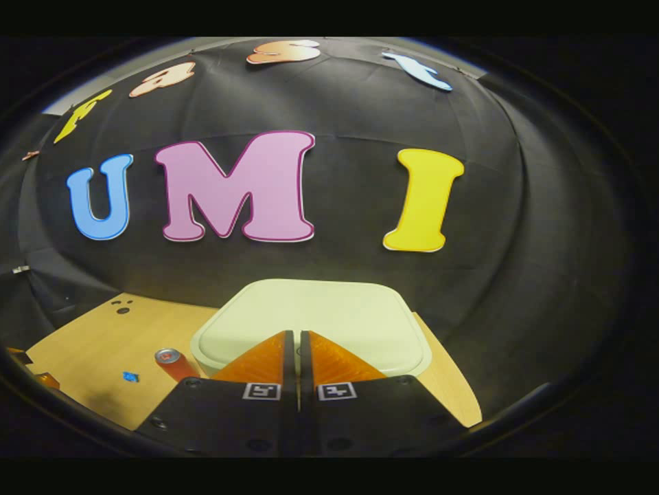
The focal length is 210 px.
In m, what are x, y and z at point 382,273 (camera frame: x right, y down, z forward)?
(0.134, 0.070, 0.503)

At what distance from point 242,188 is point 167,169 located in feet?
0.651

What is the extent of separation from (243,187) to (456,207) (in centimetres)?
49.5

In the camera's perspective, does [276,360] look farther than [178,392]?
Yes

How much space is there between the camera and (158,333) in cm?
38.6

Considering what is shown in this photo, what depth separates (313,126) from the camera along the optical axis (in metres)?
0.333

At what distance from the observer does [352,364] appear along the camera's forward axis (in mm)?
91

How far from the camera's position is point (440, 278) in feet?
1.730

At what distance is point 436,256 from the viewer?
0.493m

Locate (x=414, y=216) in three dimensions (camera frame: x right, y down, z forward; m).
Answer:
(0.196, -0.081, 0.439)

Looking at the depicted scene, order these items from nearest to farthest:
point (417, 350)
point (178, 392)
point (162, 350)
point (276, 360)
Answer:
1. point (178, 392)
2. point (276, 360)
3. point (417, 350)
4. point (162, 350)

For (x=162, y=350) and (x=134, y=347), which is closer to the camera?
(x=162, y=350)

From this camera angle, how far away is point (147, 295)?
48.1 cm

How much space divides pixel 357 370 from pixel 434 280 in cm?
53.1

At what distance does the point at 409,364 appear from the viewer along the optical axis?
12.7 centimetres

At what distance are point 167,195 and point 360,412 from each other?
0.516 meters

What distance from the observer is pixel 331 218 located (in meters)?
0.425

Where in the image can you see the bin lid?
(336,309)
